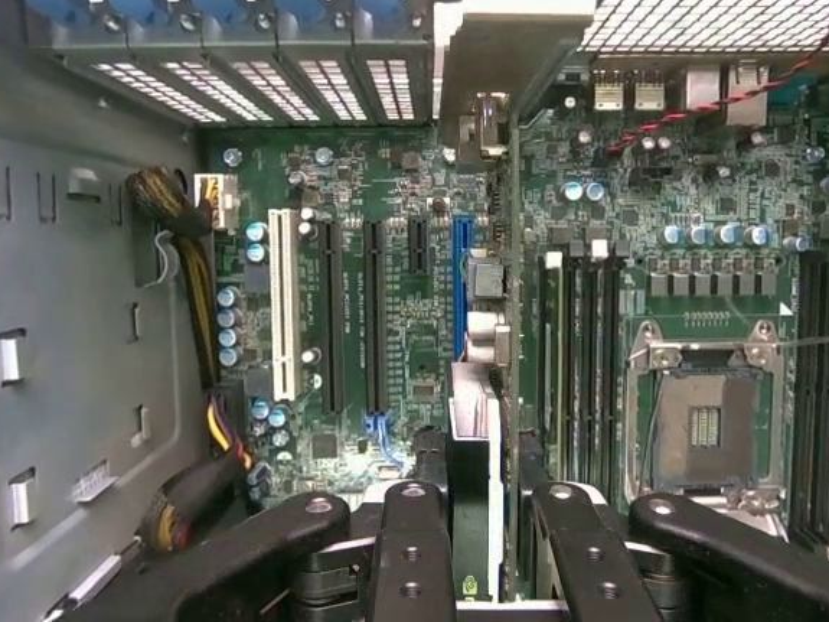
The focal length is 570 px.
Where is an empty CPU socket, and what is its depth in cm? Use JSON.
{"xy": [704, 420], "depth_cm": 27.1}
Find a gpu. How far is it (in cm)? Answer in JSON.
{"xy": [477, 501], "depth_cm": 12.2}
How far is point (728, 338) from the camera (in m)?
0.269
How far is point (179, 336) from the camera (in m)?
0.242
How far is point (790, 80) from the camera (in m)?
0.248
